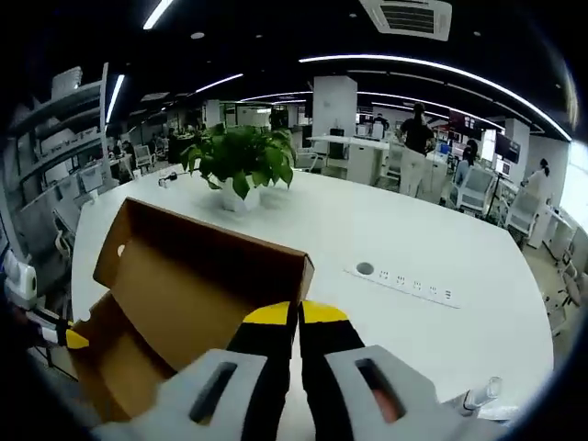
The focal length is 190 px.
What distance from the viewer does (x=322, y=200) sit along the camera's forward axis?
2.364 ft

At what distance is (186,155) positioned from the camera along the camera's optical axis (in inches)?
19.47

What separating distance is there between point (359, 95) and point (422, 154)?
403.0cm

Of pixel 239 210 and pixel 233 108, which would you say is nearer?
pixel 239 210

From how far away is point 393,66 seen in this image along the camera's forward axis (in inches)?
114.92

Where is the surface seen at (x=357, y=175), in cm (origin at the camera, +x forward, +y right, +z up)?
(296.3, 101.3, 68.3)

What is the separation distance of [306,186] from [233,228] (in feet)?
1.40

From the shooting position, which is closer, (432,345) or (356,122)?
(432,345)

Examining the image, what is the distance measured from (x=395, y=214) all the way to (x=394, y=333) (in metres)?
0.47

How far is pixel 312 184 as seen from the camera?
883mm

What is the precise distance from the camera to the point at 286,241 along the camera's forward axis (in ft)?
1.61

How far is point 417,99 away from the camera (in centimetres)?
379.9

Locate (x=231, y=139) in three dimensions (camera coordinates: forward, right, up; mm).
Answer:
(461, -168, 206)

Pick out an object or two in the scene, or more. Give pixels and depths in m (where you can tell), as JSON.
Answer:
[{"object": "white power strip", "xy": [404, 280], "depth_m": 0.357}, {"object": "raised lid", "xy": [197, 262]}, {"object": "plant", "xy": [241, 161], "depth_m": 0.512}, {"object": "table", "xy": [441, 239], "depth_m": 0.485}]

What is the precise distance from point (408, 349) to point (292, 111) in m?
6.04

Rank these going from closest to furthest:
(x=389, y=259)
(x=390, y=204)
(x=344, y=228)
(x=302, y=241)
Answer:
(x=389, y=259) → (x=302, y=241) → (x=344, y=228) → (x=390, y=204)

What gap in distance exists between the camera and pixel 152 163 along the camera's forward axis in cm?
393.8

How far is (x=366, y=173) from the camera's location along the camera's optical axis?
287.2 cm
